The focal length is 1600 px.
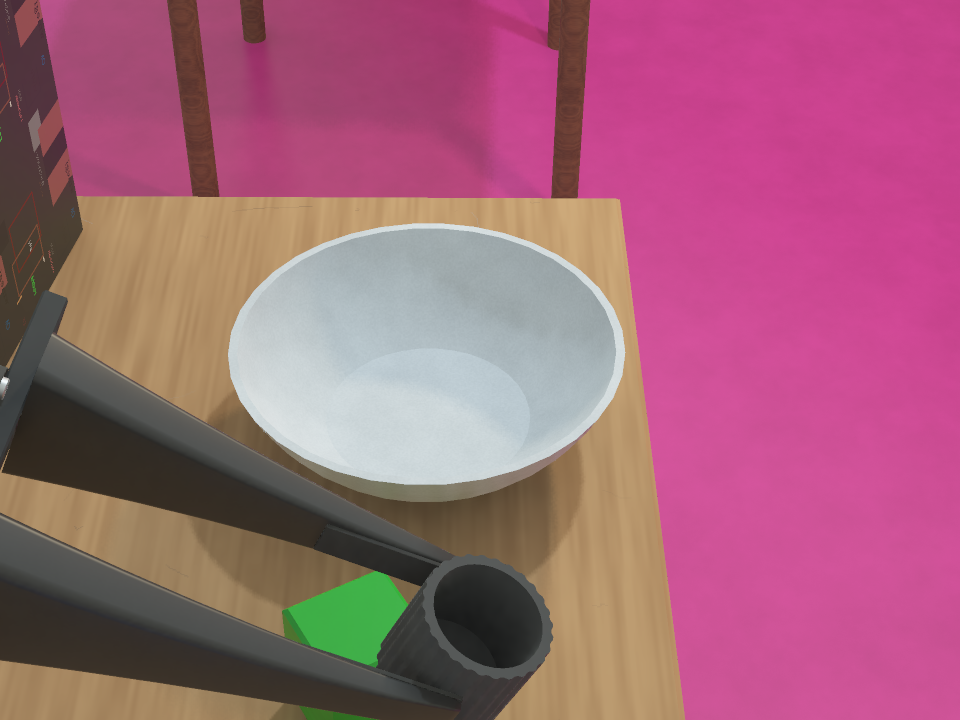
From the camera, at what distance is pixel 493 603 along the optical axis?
0.364 metres

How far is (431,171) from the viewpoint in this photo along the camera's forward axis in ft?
5.891

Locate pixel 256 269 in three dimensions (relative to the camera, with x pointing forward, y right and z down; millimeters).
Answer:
(624, -87, -35)

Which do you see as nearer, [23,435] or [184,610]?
[184,610]

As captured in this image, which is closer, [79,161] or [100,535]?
[100,535]

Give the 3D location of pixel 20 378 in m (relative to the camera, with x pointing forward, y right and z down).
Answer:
(0.345, -0.099, 0.004)

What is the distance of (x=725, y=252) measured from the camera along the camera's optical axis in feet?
5.550

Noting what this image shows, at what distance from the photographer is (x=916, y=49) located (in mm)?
2006

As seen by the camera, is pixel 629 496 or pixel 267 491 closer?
pixel 267 491

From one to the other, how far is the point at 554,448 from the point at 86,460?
0.184 meters

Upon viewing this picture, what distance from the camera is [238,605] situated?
0.499 m

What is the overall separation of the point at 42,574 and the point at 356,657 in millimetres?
142

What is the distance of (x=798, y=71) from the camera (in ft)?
6.441

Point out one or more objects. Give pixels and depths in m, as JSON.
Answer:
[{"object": "cap", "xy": [477, 627], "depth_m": 0.371}]

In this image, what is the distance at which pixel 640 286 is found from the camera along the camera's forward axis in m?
1.647

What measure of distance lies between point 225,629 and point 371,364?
258mm

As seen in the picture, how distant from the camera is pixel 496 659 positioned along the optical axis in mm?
370

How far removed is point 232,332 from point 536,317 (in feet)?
0.360
